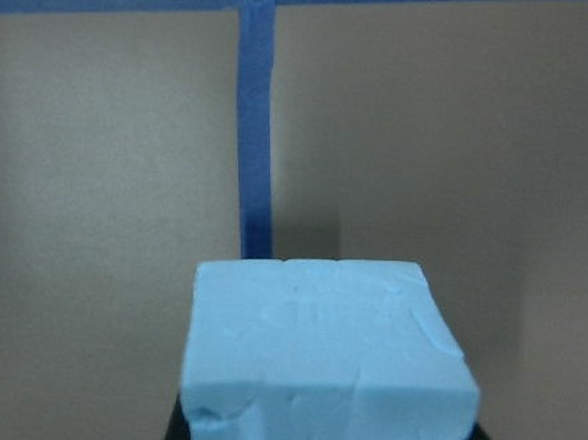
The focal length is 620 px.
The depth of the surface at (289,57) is 7 inches.
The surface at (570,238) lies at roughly 8 inches from the camera.
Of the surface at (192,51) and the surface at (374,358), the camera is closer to the surface at (374,358).
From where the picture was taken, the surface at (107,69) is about 7 inches away.
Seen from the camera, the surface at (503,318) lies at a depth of 8 inches.
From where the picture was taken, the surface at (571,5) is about 7 inches away.
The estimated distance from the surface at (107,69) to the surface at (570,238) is 6 inches.
